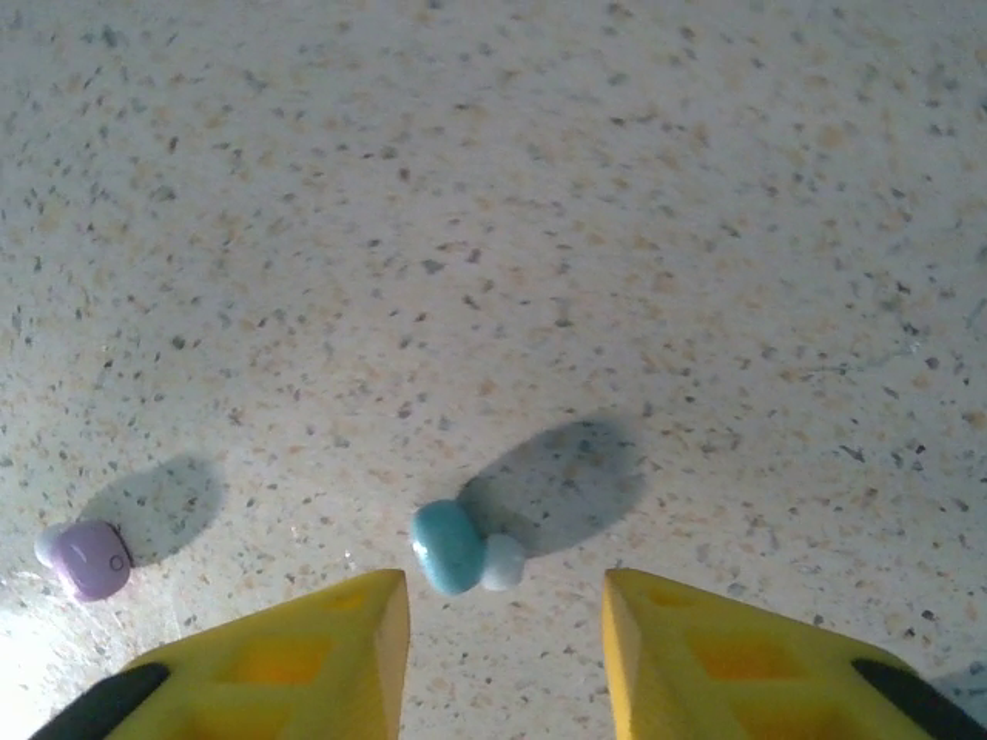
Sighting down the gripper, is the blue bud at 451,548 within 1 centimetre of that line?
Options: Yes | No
No
